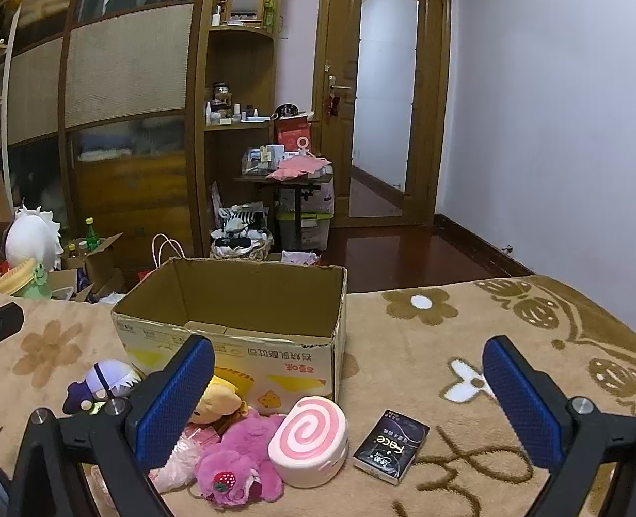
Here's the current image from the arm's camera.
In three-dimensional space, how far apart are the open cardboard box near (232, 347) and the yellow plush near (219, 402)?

1.9 in

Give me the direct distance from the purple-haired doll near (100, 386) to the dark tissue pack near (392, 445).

11.8 in

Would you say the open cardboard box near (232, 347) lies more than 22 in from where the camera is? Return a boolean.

false

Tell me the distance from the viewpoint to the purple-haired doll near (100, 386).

10.4 in

